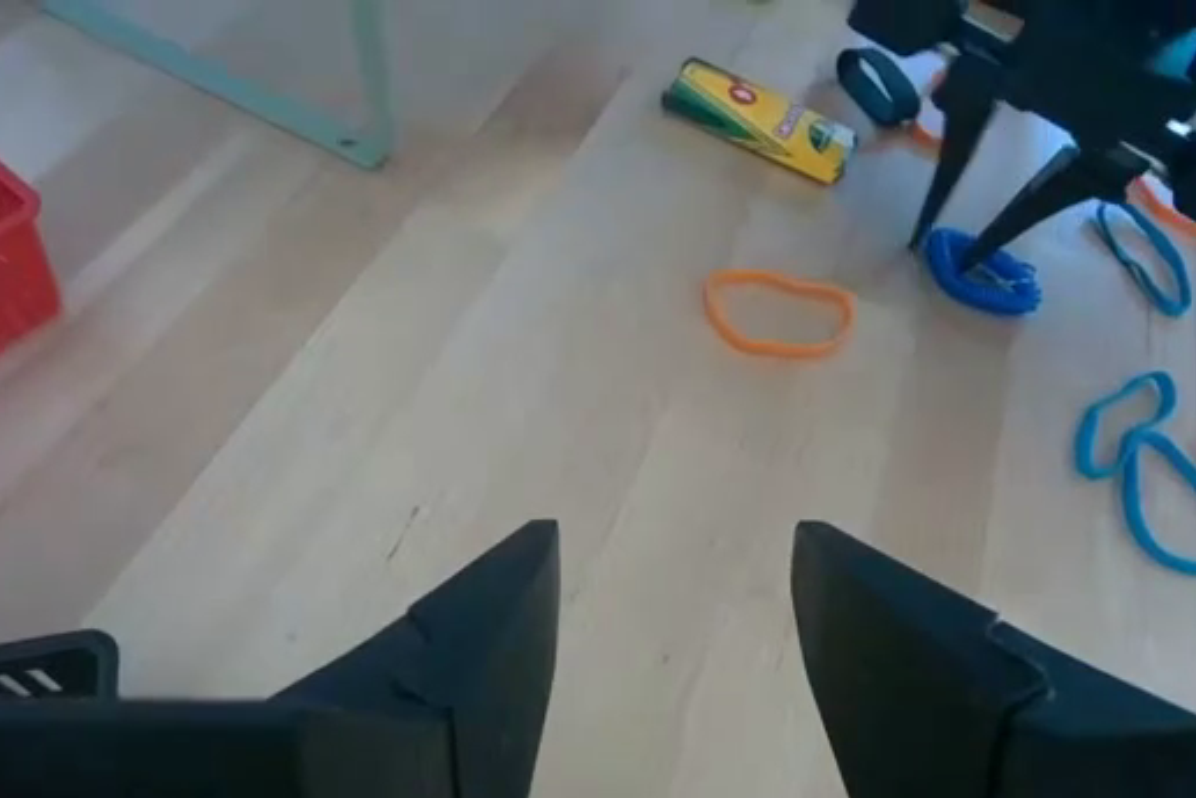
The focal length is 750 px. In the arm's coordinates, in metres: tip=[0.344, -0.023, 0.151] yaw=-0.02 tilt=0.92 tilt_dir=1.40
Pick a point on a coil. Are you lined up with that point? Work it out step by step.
Coil: pixel (988, 277)
Spot straight below the gripper: (545, 738)
Offset right in the picture ≈ 0.208 m
Offset up in the picture ≈ 0.213 m
Picture right, in the arm's axes = (cos(yaw), sin(yaw)) = (cos(-0.02), sin(-0.02)) = (1.000, -0.020)
Picture up, in the arm's axes = (-sin(yaw), cos(yaw)) = (0.020, 1.000)
Move = offset right × picture right + offset up × picture up = 0.208 × (1.000, -0.020) + 0.213 × (0.020, 1.000) = (0.212, 0.209) m
Goal = tip + move = (0.344, -0.023) + (0.212, 0.209) = (0.556, 0.186) m
Length of the move = √(0.212² + 0.209²) = 0.298 m
Lined up (within 0.02 m)? 0.298 ≥ 0.02, so no
